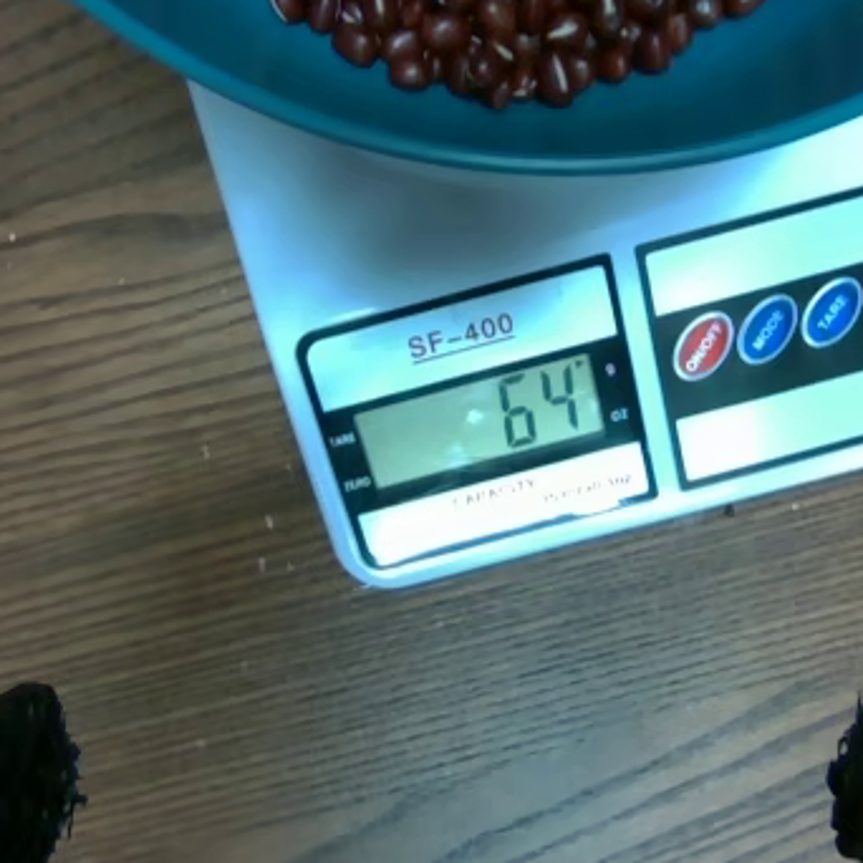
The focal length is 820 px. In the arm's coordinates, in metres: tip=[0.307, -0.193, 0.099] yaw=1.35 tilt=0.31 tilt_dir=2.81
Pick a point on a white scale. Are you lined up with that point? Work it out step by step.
White scale: at (586, 354)
Going straight down, the gripper lands at: (456, 532)
Gap right in the picture ≈ 0.027 m
Gap up in the picture ≈ 0.041 m
Picture right, in the arm's axes = (cos(yaw), sin(yaw)) = (cos(1.35), sin(1.35)) = (0.219, 0.976)
Picture up, in the arm's axes = (-sin(yaw), cos(yaw)) = (-0.976, 0.219)
Move = gap right × picture right + gap up × picture up = 0.027 × (0.219, 0.976) + 0.041 × (-0.976, 0.219) = (-0.034, 0.035) m
New position = tip + move = (0.307, -0.193) + (-0.034, 0.035) = (0.273, -0.158) m
Distance to move = √((-0.034)² + 0.035²) = 0.049 m
Lined up (within 0.02 m)? 0.049 ≥ 0.02, so no
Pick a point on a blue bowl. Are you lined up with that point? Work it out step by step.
Blue bowl: at (833, 34)
Going straight down, the gripper lands at: (456, 532)
Gap right in the picture ≈ 0.052 m
Gap up in the picture ≈ 0.089 m
Picture right, in the arm's axes = (cos(yaw), sin(yaw)) = (cos(1.35), sin(1.35)) = (0.219, 0.976)
Picture up, in the arm's axes = (-sin(yaw), cos(yaw)) = (-0.976, 0.219)
Move = gap right × picture right + gap up × picture up = 0.052 × (0.219, 0.976) + 0.089 × (-0.976, 0.219) = (-0.075, 0.070) m
New position = tip + move = (0.307, -0.193) + (-0.075, 0.070) = (0.232, -0.123) m
Distance to move = √((-0.075)² + 0.070²) = 0.103 m
Lined up (within 0.02 m)? 0.103 ≥ 0.02, so no
